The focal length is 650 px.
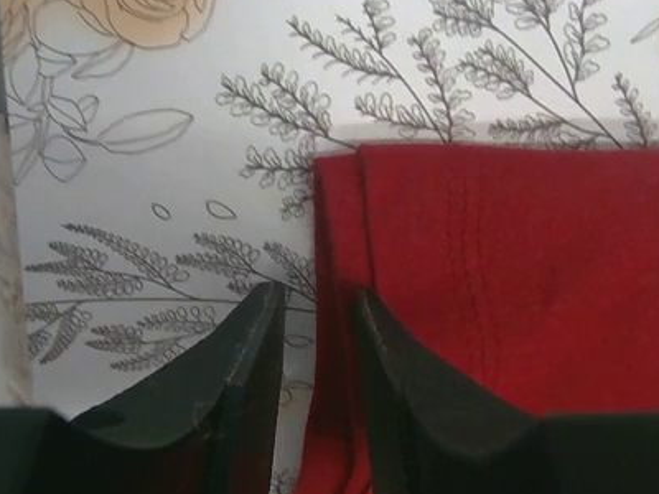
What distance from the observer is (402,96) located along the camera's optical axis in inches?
5.55

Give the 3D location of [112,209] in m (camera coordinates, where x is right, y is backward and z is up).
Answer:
(-0.048, -0.141, 0.008)

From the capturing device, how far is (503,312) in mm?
151

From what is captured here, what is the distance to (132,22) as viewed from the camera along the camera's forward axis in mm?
130

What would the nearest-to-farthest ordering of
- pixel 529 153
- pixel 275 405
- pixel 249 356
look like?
pixel 249 356 → pixel 275 405 → pixel 529 153

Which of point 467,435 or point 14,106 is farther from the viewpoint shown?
point 14,106

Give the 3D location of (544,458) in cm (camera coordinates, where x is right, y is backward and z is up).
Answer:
(1.1, -3.3, -1.1)

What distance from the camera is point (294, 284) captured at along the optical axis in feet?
0.497

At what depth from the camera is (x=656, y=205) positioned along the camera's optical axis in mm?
151

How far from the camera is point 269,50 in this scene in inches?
5.30

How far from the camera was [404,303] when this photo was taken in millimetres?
148

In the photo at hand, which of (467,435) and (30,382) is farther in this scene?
(30,382)

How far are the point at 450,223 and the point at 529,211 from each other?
19 mm

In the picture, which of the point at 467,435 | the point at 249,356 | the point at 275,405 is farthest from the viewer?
the point at 275,405

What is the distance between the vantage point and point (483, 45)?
0.458 ft

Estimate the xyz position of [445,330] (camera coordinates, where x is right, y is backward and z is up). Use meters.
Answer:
(0.027, -0.151, -0.019)

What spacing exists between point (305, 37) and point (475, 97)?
0.131 ft

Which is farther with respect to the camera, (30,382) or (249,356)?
(30,382)

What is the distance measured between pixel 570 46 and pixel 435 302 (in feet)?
0.211

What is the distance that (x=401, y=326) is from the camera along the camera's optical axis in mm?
116

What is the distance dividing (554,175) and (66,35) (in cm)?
11.0

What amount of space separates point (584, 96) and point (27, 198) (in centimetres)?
12.6

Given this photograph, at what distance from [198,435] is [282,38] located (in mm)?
92
